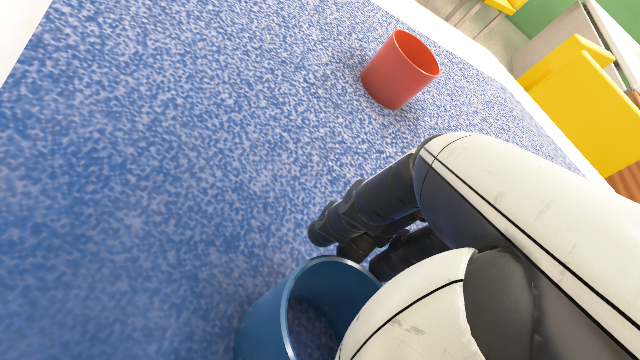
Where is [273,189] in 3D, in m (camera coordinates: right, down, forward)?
(-0.039, 0.008, 0.364)

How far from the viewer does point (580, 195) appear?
98 mm

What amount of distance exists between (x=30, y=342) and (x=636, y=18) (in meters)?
5.757

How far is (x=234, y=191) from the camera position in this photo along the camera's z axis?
13.35 inches

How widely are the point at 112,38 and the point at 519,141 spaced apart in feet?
2.132

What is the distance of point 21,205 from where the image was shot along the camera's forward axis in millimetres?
247

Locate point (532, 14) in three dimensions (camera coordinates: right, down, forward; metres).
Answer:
(2.314, -1.802, 4.748)

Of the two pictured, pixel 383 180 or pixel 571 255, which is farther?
pixel 383 180

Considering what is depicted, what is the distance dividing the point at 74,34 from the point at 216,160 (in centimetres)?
14.3

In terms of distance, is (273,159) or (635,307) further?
(273,159)

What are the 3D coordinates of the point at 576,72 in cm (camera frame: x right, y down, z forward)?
(86.0, -36.0, 146.2)

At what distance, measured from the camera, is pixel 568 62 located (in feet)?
4.815

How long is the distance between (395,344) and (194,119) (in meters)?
0.295

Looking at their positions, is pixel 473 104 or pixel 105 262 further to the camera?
pixel 473 104

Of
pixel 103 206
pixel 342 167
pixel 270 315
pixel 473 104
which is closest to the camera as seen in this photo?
pixel 270 315

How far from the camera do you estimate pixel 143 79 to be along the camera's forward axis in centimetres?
34.9

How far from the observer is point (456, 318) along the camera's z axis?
9.6 cm

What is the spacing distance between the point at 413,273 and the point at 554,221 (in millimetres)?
34

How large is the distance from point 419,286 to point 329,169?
0.317 meters

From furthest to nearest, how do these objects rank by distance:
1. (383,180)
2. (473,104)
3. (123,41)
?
(473,104) > (123,41) > (383,180)

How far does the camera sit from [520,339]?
90 millimetres

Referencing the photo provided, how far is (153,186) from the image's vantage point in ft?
0.988

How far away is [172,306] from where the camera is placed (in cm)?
26.4
